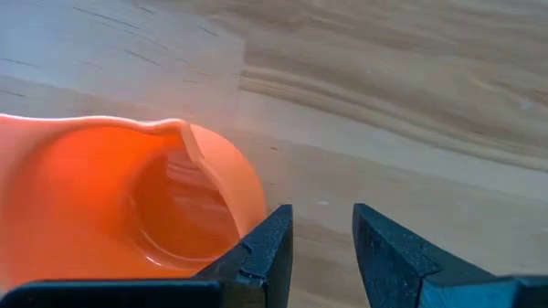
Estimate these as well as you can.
Question: How far forward is the orange cup @ [132, 200], measured from the fingertips along where the gripper points?
Answer: 0.027 m

Question: Please say if the orange cup @ [132, 200] is on the left or right of the tool.
Answer: Left

